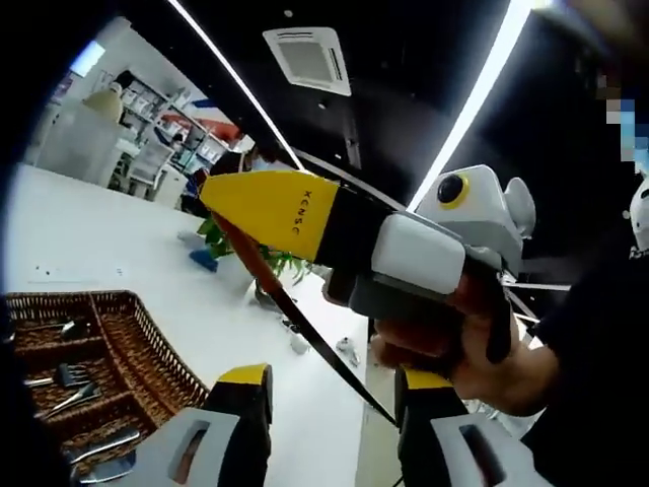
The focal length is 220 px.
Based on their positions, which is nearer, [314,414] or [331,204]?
[331,204]

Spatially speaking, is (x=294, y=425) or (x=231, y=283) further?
(x=231, y=283)

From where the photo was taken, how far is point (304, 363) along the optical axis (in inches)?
20.10

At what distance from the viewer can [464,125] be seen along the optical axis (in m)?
1.209

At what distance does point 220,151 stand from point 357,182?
11.045 feet

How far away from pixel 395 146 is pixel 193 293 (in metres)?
3.288

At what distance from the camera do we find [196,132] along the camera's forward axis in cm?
261.3

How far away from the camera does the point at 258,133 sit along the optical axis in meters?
4.481

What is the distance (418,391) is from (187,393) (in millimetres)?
301

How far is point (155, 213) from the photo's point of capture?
2.153 feet

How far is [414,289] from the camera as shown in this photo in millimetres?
69

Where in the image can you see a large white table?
[70,228]

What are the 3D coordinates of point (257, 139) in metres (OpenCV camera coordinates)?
(-2.147, -3.346, 4.774)

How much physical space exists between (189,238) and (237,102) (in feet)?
14.979

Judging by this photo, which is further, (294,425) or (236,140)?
(236,140)

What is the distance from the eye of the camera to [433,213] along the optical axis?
126 mm

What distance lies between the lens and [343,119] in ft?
9.238

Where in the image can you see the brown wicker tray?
[137, 345]

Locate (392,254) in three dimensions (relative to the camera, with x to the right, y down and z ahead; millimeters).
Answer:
(17, -3, 63)

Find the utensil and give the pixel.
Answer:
[305,330]
